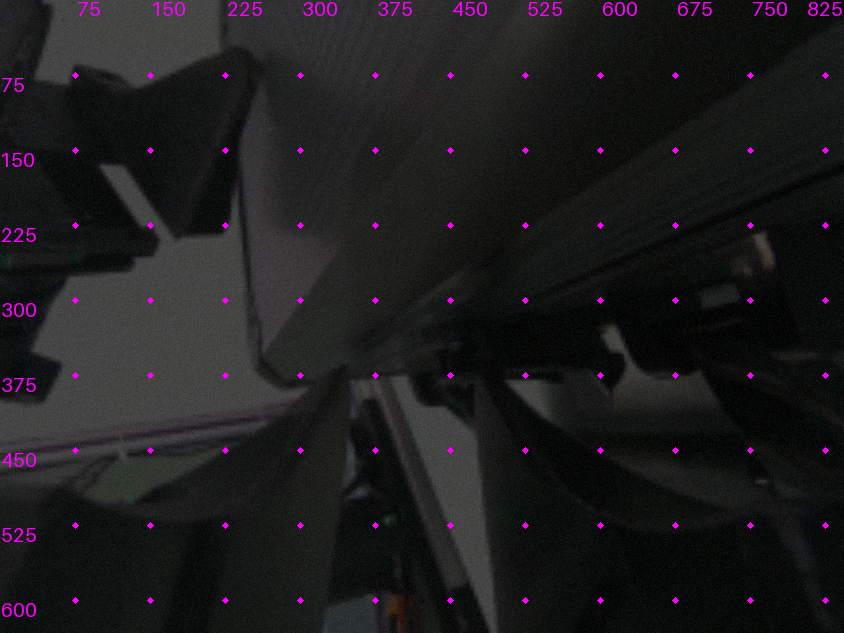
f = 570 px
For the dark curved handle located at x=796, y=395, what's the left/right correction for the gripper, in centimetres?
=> Right: 6.2 cm
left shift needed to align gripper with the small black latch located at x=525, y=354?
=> No
